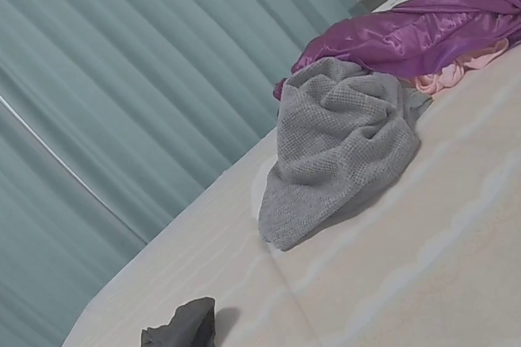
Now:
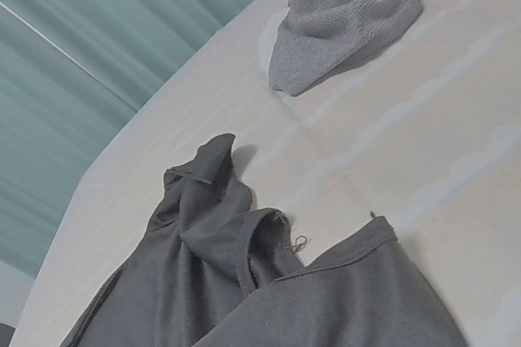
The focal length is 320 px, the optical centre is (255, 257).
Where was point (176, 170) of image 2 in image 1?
[151, 333]
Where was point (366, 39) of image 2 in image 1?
[359, 185]
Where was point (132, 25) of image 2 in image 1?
[147, 161]
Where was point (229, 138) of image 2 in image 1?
[208, 303]
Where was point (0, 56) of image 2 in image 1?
[23, 176]
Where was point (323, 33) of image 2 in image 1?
[312, 181]
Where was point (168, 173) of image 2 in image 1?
[144, 334]
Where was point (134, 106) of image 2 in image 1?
[143, 239]
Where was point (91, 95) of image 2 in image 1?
[105, 224]
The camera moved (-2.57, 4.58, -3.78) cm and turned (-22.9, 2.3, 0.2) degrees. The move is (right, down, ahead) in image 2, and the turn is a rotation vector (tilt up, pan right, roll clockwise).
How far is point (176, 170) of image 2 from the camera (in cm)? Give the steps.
In image 1: (151, 333)
Lens distortion: small
Without the rotation = (151, 333) rotated by (22.9, -2.3, -0.2) degrees = (138, 204)
Parallax in x = 138 − 176 = -38 px
Pixels from centre = 138 − 255 = -117 px
Depth = (focal length × move right − pixels from centre × move ahead) ÷ parallax = (320 × (-2.57) − (-117) × (-3.78)) ÷ (-38) = (-822.4 − 442.26) ÷ (-38) = -1264.66 ÷ (-38) = 33.3 cm
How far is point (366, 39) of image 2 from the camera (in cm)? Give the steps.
In image 1: (359, 185)
Lens distortion: too large to triangulate
Depth ≈ 24.1 cm
